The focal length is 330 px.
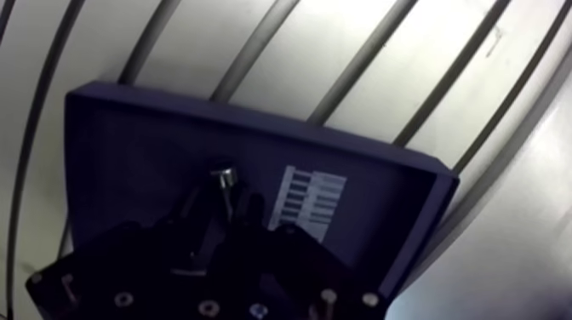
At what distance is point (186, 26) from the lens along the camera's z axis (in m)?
0.148

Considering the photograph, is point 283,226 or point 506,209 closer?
point 283,226

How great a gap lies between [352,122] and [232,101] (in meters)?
0.066

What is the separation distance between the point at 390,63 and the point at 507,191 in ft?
0.425

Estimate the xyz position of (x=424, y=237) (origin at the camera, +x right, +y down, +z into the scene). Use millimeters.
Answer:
(85, 42, 180)

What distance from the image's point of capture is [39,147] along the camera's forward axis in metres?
0.166

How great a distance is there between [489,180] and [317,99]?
5.38 inches

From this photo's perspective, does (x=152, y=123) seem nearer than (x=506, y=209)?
Yes

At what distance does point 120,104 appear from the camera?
0.155m

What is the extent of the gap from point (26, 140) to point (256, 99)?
0.158m

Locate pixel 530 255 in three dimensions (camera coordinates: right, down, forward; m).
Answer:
(0.227, 0.079, 0.227)

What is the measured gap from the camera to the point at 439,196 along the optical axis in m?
0.169

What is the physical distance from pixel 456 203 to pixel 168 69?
0.205 metres

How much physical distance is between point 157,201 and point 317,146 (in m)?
0.098

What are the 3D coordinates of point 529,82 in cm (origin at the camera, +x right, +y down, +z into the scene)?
(17.1, -6.0, 17.3)

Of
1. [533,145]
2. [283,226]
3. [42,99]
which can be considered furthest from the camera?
[533,145]

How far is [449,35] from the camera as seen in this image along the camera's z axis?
0.515 feet

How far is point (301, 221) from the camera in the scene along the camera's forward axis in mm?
195

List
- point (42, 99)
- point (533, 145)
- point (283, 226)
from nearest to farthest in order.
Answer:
point (283, 226) → point (42, 99) → point (533, 145)

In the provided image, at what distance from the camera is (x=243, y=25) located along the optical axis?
15.0cm

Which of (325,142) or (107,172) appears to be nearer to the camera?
(325,142)

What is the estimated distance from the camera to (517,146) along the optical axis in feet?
0.605

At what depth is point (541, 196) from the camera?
199 millimetres
